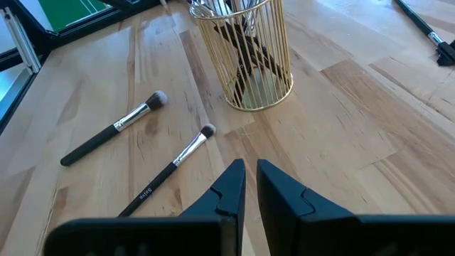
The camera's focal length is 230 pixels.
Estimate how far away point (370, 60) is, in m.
0.247
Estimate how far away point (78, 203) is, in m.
0.228
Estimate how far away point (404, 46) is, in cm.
24.6
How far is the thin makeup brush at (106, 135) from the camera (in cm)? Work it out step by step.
True size ≈ 14.2 cm
Opposite edges: (64, 166), (165, 94)
Size in the image = √((165 - 64)² + (166 - 94)²) = 124 px
Depth = focal length · true size / size in the image = 230 · 14.2 / 124 = 26.3 cm
